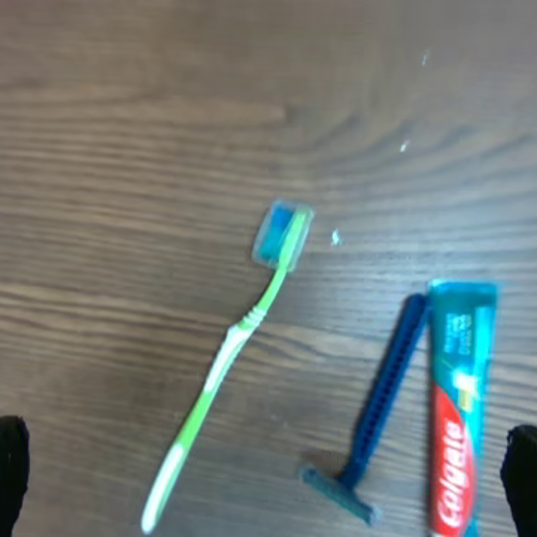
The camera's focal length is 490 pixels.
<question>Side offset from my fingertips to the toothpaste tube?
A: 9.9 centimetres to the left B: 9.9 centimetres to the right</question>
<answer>B</answer>
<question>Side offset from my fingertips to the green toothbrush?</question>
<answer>0.5 centimetres to the right</answer>
